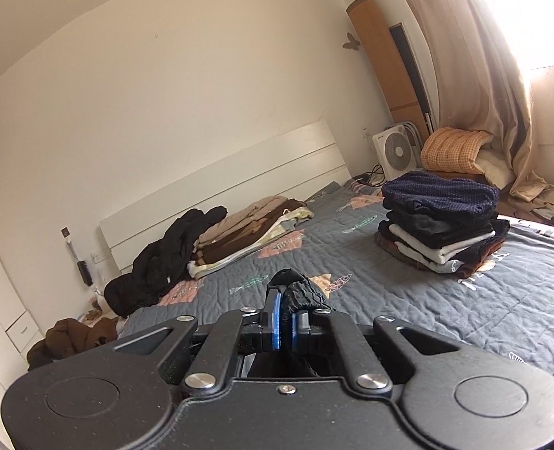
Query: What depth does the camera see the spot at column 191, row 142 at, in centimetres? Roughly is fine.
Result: 179 cm
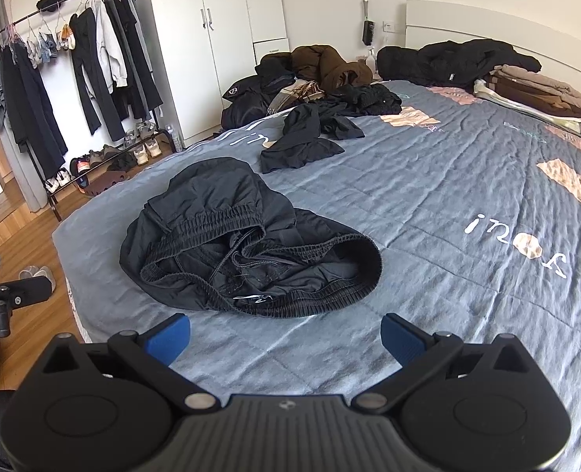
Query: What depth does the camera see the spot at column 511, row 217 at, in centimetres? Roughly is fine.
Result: 39 cm
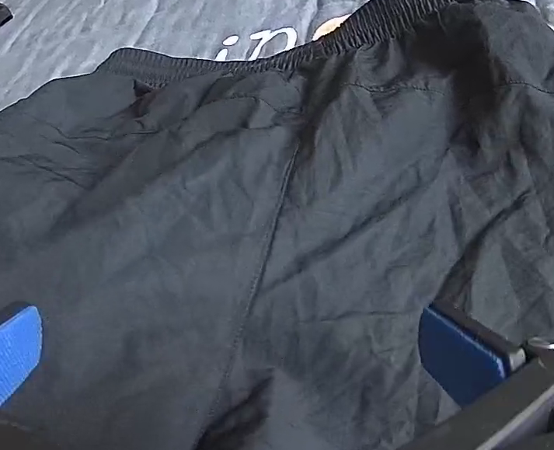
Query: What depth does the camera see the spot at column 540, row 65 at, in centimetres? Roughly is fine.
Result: 29 cm
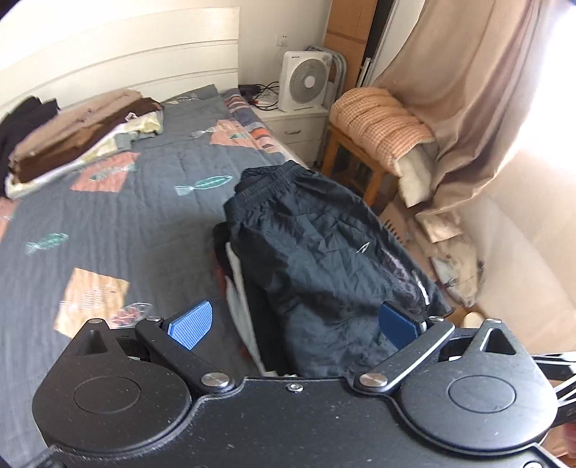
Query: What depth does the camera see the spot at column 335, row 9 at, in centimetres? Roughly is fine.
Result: 109 cm
